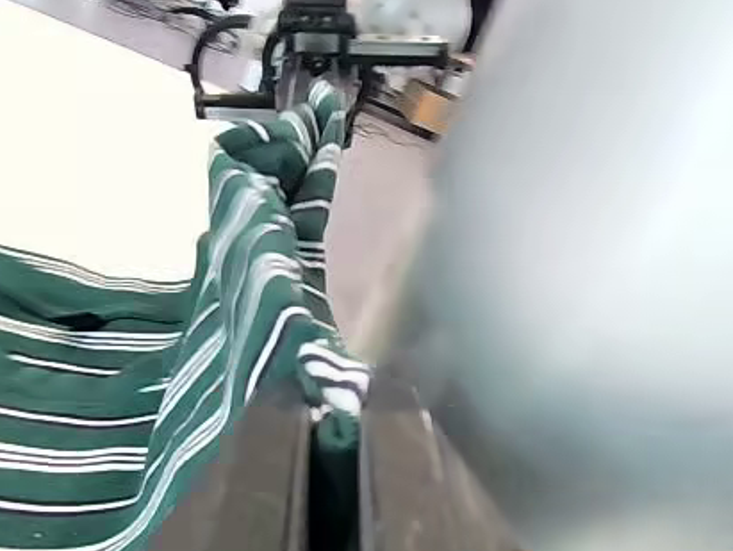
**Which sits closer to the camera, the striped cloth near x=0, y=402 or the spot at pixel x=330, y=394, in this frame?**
the spot at pixel x=330, y=394

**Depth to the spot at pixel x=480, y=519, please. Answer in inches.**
~2.5 in

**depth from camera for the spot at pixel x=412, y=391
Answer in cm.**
~8.5 cm

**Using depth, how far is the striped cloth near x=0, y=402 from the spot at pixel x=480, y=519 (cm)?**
~21.8 cm

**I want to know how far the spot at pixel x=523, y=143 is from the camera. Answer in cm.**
~16.9 cm

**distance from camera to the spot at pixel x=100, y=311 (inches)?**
~10.4 in

